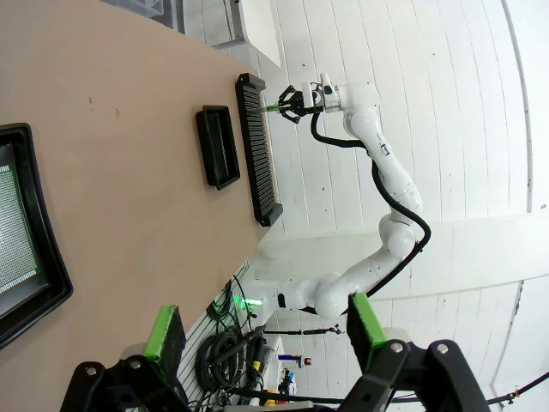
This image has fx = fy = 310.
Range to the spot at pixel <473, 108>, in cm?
around 176.3 centimeters
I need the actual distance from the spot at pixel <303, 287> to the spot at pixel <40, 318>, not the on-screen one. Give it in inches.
around 37.9 inches
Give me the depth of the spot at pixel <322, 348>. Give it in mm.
around 2406 millimeters
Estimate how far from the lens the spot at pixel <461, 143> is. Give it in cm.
around 183.4 centimeters
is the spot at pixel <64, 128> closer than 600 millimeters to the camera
yep
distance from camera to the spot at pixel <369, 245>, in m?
around 2.075 meters
